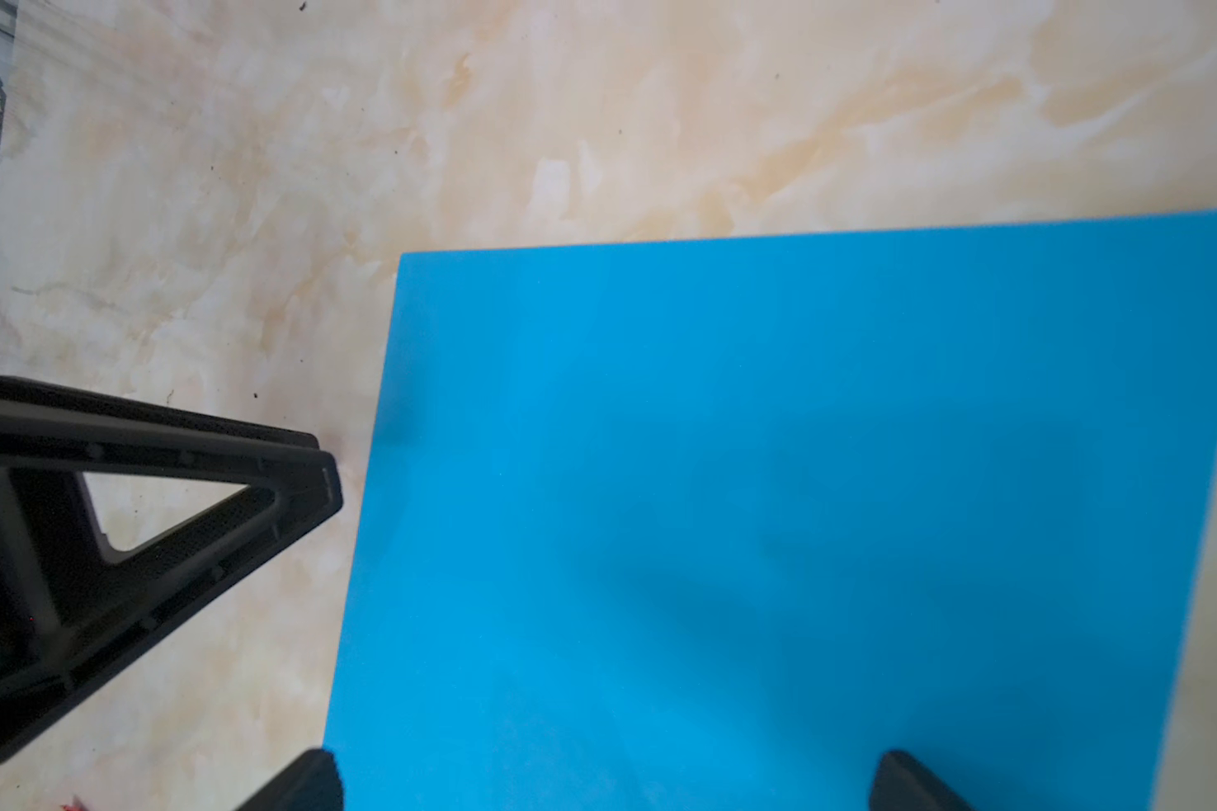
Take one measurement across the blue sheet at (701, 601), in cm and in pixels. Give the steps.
Physical size ≈ 19.1 cm
Endpoints: (348, 604), (1188, 597)
Size in the image = √((1188 − 348)² + (604 − 597)²) = 840 px
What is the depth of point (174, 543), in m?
0.139
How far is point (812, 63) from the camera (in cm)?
11.3
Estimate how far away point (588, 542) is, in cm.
13.1
